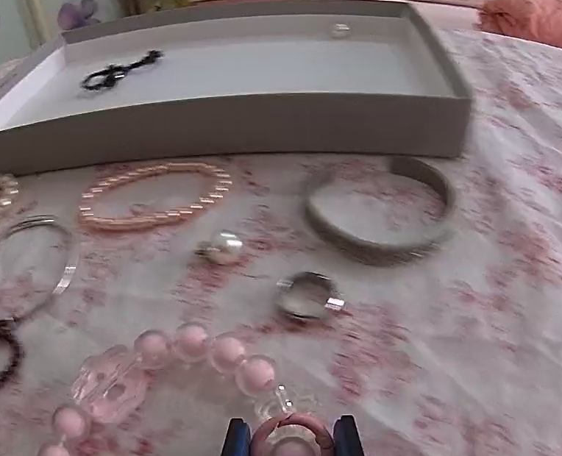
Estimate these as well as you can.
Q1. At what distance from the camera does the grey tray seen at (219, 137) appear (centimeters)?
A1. Depth: 22.2 centimeters.

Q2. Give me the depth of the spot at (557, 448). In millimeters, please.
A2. 107 millimeters or so.

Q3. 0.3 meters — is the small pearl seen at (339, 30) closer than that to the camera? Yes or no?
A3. no

